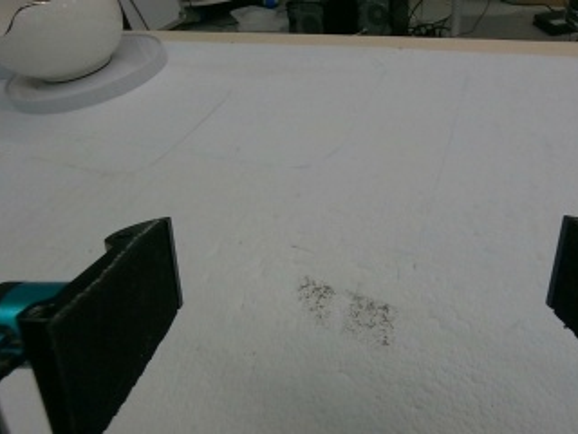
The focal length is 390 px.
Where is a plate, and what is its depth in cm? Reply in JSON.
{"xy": [121, 67], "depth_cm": 40.8}
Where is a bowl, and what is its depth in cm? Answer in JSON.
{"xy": [49, 37], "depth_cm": 35.2}
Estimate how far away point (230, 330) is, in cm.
18.8
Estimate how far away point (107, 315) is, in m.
0.067
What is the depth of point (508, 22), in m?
1.959
